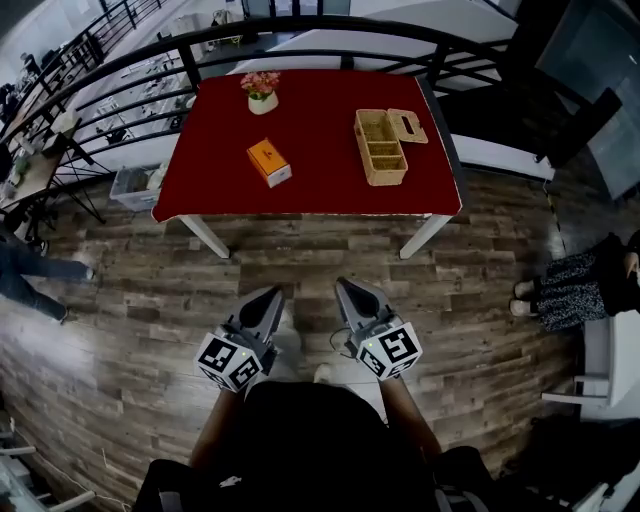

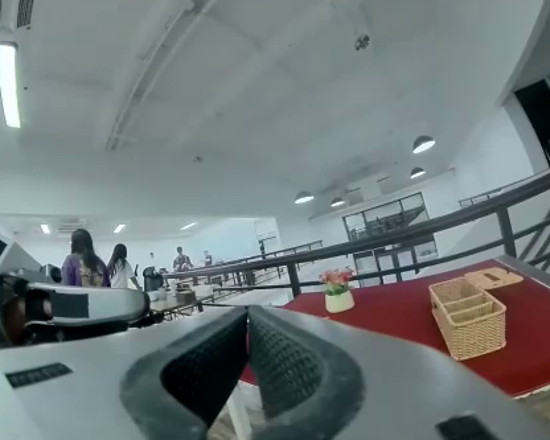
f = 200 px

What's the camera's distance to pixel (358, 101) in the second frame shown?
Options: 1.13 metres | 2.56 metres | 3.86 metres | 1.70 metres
3.86 metres
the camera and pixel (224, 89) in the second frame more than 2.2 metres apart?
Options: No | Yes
Yes
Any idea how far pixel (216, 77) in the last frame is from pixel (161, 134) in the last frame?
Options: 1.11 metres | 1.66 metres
1.66 metres
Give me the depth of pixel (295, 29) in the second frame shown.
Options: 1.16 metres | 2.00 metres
2.00 metres
